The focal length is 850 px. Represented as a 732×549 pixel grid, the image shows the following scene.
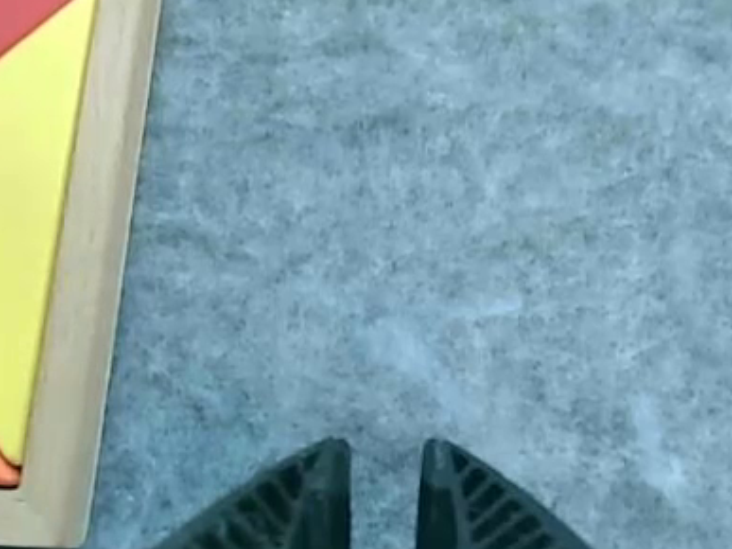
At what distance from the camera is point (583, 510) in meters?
0.143

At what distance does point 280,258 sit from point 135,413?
39 millimetres

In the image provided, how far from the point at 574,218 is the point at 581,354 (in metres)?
0.026

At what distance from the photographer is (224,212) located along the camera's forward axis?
0.169 meters

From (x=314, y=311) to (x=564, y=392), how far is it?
0.158ft

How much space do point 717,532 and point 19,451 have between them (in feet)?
0.393

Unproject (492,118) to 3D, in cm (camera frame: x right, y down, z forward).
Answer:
(2.5, -3.1, 16.7)

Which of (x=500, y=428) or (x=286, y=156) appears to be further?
(x=286, y=156)

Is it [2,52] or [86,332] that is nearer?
[86,332]

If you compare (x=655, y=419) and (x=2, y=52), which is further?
(x=2, y=52)

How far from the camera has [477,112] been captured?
0.168 metres

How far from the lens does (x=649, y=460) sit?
144mm

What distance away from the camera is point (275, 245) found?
0.166m

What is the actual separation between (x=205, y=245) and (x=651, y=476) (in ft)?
0.305

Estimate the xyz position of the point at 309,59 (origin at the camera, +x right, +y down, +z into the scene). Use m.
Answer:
(-0.012, -0.044, 0.178)

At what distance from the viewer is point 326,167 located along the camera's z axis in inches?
6.66

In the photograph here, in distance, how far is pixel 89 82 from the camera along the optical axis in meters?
0.173

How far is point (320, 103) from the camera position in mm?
174

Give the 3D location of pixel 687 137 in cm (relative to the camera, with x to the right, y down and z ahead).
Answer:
(6.1, -2.6, 16.1)

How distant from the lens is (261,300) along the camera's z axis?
0.162 metres

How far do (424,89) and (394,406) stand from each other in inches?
2.51
